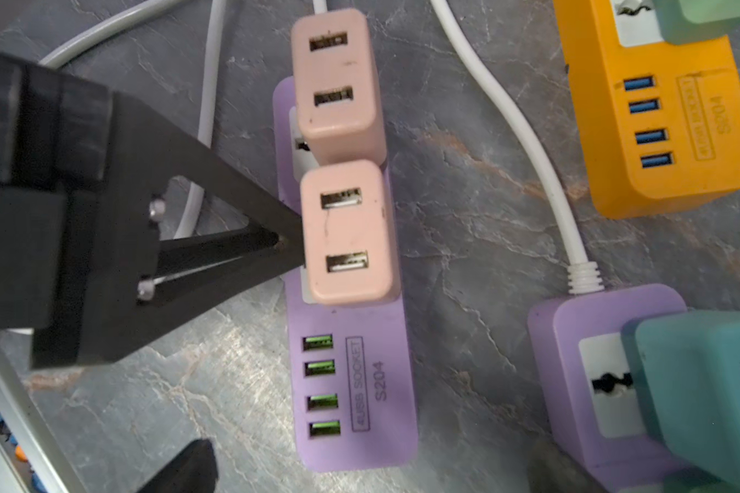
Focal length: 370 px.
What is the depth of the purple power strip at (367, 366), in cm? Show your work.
Real size: about 4.8 cm
Endpoints: (291, 372), (410, 363)
Size in pixels = sqrt((410 - 291)^2 + (372 - 363)^2) = 119 px
Depth = focal length * real size / size in pixels = 370 * 4.8 / 119 = 14.9 cm
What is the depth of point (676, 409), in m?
0.11
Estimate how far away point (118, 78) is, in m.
0.22
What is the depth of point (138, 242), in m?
0.10
